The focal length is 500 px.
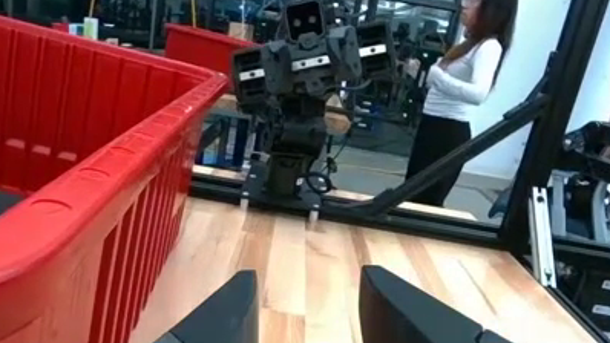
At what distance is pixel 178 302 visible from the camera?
17.98 inches

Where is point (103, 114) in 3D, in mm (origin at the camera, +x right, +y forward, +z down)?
(-242, 583, -69)

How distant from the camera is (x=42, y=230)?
101 millimetres

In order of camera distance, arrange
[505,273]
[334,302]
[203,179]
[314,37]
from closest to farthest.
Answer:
[334,302] → [314,37] → [505,273] → [203,179]

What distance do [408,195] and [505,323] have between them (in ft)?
0.89

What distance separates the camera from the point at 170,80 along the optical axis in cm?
57.3

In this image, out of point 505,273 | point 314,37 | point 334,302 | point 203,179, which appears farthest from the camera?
point 203,179

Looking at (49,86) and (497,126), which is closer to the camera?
(49,86)

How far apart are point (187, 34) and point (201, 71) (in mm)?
1857

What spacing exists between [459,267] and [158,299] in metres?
0.42

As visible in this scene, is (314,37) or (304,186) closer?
(314,37)

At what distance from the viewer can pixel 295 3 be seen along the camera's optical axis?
0.60 meters

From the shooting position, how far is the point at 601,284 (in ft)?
2.59

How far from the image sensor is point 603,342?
1.811ft

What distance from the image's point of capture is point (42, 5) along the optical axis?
4547 mm

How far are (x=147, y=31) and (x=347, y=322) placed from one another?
4574 mm

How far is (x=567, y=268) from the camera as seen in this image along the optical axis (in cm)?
80.9

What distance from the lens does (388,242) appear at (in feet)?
2.38

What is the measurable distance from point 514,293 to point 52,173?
600mm

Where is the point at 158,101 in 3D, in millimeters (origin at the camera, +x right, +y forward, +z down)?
(-173, 578, -82)

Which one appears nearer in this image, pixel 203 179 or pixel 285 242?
pixel 285 242

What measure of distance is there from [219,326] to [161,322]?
0.38m

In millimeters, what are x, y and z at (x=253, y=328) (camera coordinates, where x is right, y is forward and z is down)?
(-9, 88, 29)
